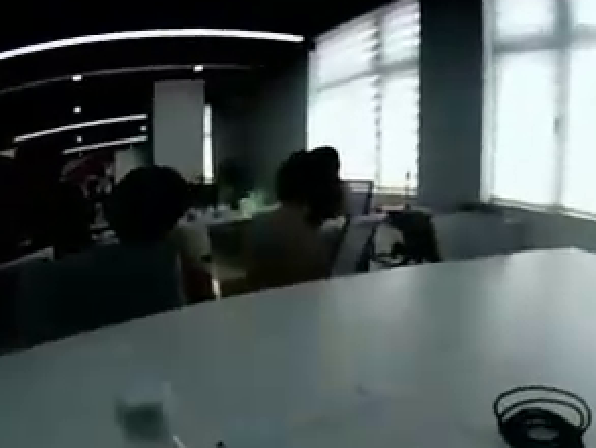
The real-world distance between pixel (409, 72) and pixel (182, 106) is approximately 319 cm.
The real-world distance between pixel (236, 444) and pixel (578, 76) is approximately 256 cm.
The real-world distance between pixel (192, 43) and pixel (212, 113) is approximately 125 cm.
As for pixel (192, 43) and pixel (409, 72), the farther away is pixel (192, 43).
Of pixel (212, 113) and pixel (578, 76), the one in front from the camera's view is pixel (578, 76).
